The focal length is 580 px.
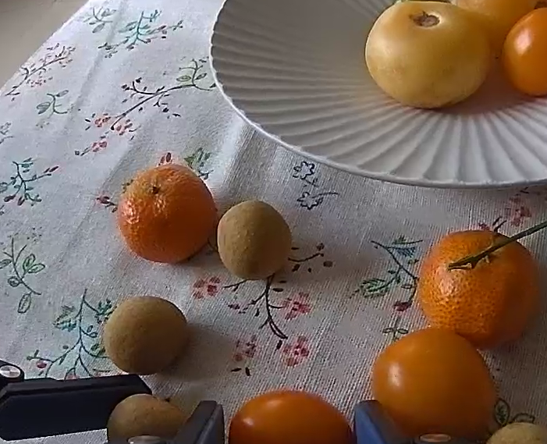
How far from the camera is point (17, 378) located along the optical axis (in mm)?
156

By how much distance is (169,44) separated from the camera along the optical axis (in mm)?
320

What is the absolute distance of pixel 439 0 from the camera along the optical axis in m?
0.24

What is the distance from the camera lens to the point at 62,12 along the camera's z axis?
1.21 meters

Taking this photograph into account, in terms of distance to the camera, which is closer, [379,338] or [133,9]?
[379,338]

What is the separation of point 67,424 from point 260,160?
130mm

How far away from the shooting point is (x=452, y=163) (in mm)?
176

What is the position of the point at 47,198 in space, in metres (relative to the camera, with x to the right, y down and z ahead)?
(-0.107, -0.013, 0.262)

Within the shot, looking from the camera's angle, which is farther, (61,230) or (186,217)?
(61,230)

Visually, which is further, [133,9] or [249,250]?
[133,9]

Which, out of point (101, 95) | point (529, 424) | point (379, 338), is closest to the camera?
point (529, 424)

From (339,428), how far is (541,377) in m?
0.07

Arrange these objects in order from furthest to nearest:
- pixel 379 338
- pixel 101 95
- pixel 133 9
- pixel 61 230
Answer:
1. pixel 133 9
2. pixel 101 95
3. pixel 61 230
4. pixel 379 338

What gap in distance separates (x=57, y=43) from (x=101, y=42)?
1.76 inches

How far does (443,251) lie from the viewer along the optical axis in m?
0.17

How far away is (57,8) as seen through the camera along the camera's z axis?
1.24 m

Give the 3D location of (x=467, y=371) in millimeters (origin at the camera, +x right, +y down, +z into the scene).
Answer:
(51, 39, 144)

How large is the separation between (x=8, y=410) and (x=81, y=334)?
0.06 meters

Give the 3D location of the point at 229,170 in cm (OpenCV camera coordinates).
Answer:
(-1.8, -2.1, 24.0)

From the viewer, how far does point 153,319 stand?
18.4cm

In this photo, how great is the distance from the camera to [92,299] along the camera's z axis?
0.22m

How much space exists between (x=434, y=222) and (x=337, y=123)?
50 millimetres

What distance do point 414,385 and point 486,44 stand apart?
13.5cm
